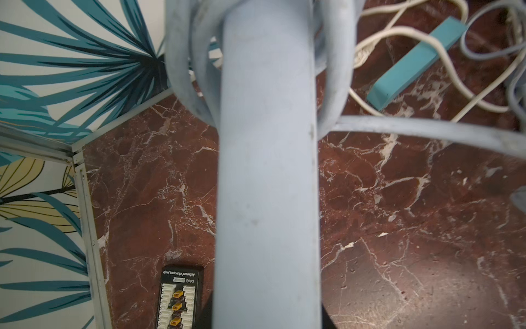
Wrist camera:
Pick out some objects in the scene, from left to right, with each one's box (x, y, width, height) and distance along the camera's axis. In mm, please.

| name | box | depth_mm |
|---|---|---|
| black charging board | [156, 265, 47, 64] | 292 |
| teal rectangular block | [367, 17, 99, 93] | 277 |

